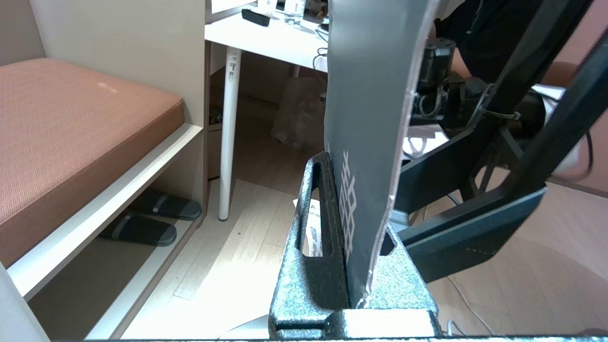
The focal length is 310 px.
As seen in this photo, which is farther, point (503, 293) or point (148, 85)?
point (503, 293)

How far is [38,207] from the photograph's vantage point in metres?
0.506

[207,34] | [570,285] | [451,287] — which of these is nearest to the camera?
[207,34]

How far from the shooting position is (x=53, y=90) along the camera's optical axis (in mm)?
749

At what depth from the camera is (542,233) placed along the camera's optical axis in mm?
1579

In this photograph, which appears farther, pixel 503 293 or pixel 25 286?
pixel 503 293

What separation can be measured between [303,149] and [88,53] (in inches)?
43.10

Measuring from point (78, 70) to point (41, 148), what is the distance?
0.391 metres

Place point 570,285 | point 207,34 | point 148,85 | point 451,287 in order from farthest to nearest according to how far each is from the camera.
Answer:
point 570,285 > point 451,287 > point 148,85 > point 207,34

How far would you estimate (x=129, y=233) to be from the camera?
965mm

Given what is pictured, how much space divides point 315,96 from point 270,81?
482 mm

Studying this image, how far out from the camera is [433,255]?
0.612ft

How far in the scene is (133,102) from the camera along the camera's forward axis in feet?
2.594

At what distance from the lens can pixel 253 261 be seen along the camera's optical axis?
110.1cm

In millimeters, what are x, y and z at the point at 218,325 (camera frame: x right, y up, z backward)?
(-251, -439, -903)

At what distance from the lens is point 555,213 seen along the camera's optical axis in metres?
1.776

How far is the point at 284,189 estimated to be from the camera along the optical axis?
1.447 m

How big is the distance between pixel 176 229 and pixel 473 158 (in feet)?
3.324

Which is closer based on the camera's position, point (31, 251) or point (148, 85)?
point (31, 251)

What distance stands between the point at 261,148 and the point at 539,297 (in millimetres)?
1406

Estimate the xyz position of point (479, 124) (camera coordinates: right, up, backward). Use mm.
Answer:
(124, 36, -217)

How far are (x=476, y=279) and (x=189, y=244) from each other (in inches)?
43.66

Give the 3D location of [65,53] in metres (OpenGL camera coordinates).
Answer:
(-0.692, 0.356, -0.891)
